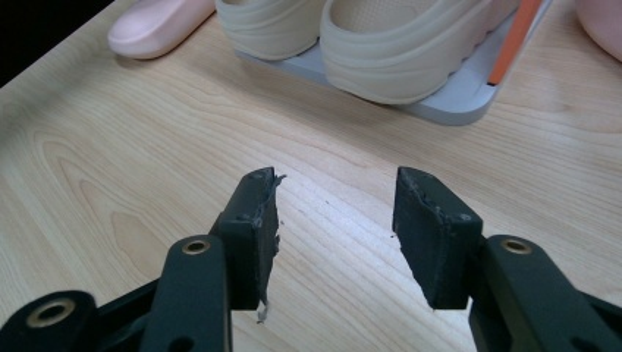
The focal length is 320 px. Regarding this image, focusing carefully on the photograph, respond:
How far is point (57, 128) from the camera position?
0.325 metres

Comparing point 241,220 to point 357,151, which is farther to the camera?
point 357,151

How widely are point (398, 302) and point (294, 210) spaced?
0.269 ft

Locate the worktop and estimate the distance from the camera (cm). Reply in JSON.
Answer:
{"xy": [110, 169], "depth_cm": 27.1}

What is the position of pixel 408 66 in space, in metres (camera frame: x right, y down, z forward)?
(0.056, -0.063, 0.183)

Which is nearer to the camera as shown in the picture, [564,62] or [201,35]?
[564,62]

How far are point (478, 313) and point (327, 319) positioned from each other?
0.111 m

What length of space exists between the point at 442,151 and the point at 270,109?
13.5cm

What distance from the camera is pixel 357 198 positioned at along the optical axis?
0.199 meters

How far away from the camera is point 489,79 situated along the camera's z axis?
0.200m

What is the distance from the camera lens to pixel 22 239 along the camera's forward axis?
0.256m

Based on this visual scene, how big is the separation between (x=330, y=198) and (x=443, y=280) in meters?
0.129

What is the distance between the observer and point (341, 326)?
0.537 ft

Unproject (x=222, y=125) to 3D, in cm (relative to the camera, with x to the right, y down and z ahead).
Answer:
(-7.3, -4.2, 26.4)

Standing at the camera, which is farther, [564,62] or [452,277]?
[564,62]

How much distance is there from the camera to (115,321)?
0.201ft

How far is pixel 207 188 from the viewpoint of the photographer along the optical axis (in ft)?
0.766

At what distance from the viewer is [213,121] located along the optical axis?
0.269 m
